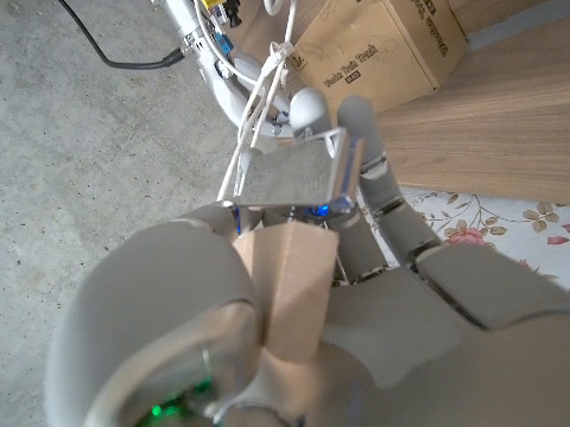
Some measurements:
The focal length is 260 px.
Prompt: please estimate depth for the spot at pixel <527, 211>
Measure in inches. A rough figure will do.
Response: 16 inches

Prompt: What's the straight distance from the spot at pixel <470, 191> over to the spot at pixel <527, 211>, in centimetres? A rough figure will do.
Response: 9 centimetres

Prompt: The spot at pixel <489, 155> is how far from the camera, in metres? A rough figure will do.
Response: 0.40 metres

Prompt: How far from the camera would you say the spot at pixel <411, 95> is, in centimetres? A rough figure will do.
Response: 32 centimetres

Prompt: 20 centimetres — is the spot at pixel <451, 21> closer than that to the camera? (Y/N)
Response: N

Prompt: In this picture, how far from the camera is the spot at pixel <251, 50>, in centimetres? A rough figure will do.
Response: 62 centimetres

